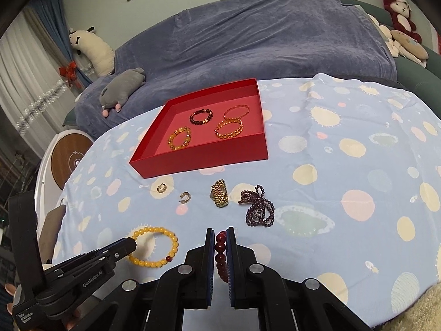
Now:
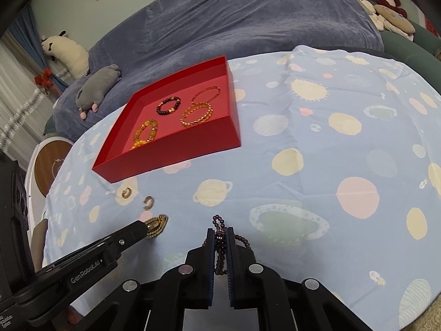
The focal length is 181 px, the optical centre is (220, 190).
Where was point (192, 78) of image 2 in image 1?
[223, 94]
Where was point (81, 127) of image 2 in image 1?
[102, 124]
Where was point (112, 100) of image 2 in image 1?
[136, 102]
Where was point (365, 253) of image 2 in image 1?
[362, 247]
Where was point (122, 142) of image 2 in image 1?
[156, 143]
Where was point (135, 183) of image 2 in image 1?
[171, 181]
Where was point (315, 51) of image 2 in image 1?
[333, 80]
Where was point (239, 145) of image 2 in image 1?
[267, 158]
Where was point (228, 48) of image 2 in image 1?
[253, 66]
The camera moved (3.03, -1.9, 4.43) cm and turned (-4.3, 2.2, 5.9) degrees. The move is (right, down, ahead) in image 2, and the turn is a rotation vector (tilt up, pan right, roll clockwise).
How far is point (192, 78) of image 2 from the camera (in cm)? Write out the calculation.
In image 1: (223, 94)
Lens distortion: too large to triangulate
Estimated depth ~ 34.6 cm
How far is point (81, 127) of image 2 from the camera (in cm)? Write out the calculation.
In image 1: (102, 124)
Lens distortion: too large to triangulate
Estimated depth ~ 92.5 cm
